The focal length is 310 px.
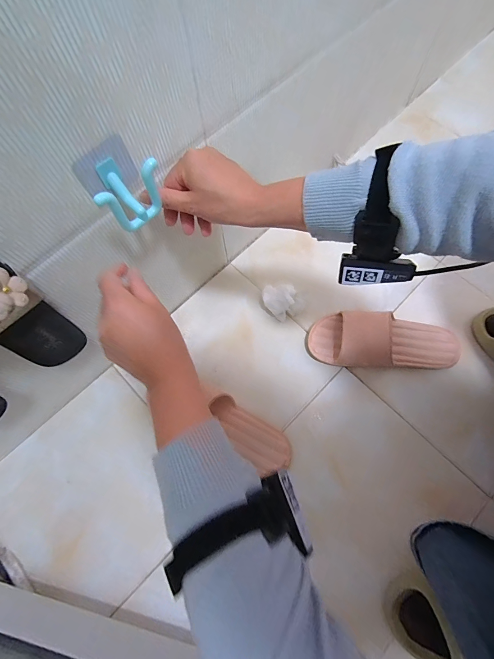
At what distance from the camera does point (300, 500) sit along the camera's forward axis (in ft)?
1.552

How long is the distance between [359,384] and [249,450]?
0.742 ft

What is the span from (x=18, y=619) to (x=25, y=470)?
20.2 cm

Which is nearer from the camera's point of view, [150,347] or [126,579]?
[150,347]

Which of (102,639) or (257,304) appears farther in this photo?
(257,304)

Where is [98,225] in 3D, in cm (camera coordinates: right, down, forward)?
(-16.3, -11.5, 33.7)

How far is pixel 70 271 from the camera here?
0.349m

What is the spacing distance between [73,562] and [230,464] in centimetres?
42.0

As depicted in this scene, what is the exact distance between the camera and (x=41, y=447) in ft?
1.736

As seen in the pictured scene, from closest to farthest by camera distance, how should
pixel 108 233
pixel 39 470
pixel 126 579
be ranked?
1. pixel 108 233
2. pixel 126 579
3. pixel 39 470

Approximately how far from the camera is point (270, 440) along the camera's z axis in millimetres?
511

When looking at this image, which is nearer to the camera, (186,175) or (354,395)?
(186,175)

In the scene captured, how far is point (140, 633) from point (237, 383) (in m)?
0.363

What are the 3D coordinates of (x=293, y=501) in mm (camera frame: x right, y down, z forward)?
(41, 154, 274)

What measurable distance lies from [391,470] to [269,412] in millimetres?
217

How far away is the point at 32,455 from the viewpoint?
52.5cm

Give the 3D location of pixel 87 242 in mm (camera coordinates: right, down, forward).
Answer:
(-177, -97, 341)

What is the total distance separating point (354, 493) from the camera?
0.486 metres

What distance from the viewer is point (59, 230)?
1.014 feet

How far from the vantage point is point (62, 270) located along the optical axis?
0.341 m

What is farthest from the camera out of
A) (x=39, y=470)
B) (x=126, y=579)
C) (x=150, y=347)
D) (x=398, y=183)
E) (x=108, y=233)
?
(x=39, y=470)

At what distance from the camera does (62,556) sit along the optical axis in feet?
1.545

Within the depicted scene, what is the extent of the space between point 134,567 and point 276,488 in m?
0.357
